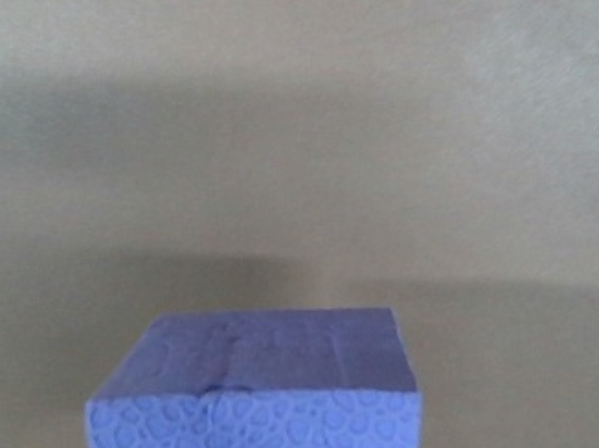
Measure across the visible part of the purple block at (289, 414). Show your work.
True size ≈ 5.5 cm
Edge pixels: (86, 421), (419, 410)
Apparent size = √((419 - 86)² + (421 - 410)²) = 333 px
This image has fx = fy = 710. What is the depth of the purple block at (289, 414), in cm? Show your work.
Distance from the camera = focal length × true size / apparent size = 710 × 5.5 / 333 = 11.7 cm
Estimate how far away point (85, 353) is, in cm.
25.9
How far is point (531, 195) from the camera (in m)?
0.24
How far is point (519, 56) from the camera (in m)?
0.23
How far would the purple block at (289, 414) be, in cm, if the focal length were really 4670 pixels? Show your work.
Distance from the camera = focal length × true size / apparent size = 4670 × 5.5 / 333 = 77.1 cm
